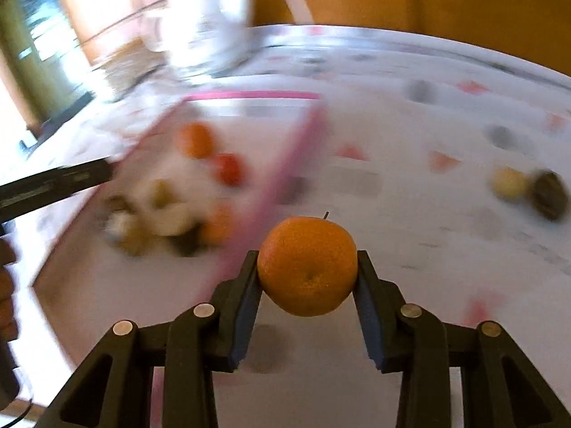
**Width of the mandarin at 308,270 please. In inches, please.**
1.5 in, roughly.

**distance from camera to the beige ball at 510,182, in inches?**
6.8 in.

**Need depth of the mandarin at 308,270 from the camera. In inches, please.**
Estimated at 3.8 in.

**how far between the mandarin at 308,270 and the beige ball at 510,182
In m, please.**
They're about 0.177 m apart.

